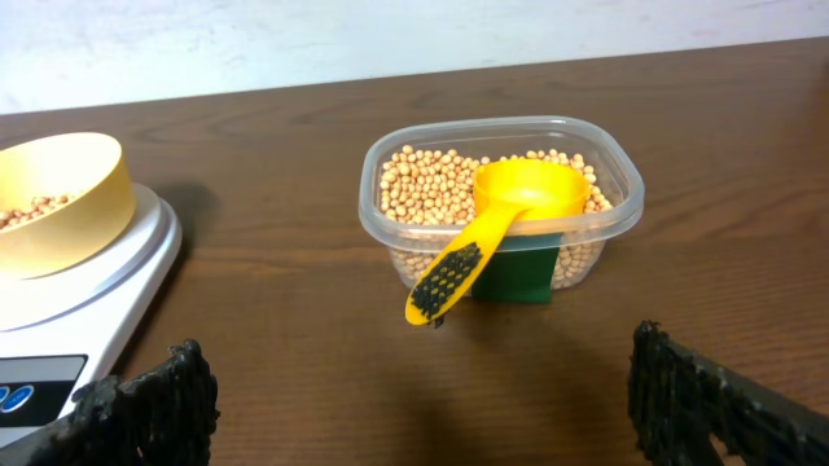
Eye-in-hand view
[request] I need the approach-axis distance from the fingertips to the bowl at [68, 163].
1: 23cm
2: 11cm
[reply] 1
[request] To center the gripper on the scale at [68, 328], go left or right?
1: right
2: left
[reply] 2
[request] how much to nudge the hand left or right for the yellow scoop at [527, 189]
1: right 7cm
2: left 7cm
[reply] 1
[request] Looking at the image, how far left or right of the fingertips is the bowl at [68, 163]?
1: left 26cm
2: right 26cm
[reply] 1
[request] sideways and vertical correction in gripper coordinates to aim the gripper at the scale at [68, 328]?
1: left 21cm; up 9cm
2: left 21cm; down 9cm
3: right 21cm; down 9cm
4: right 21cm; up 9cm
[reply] 2
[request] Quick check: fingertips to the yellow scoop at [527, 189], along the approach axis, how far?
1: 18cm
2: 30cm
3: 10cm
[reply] 1
